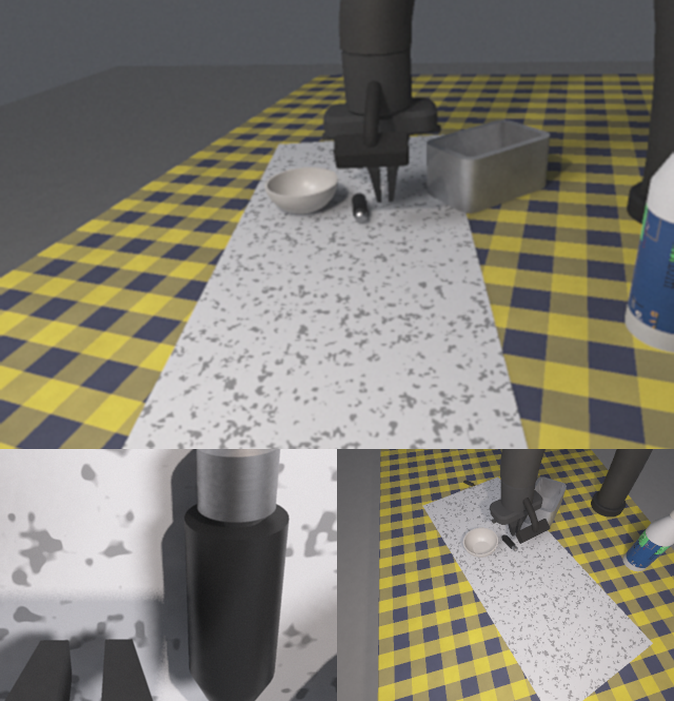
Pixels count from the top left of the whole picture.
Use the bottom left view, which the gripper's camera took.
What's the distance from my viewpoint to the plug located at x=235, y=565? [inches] Approx. 2.9 inches
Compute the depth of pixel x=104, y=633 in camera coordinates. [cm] Approx. 10.1 centimeters
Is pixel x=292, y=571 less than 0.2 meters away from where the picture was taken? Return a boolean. True
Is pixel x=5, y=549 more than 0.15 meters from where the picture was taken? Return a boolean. False
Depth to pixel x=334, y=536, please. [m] Approx. 0.093 meters
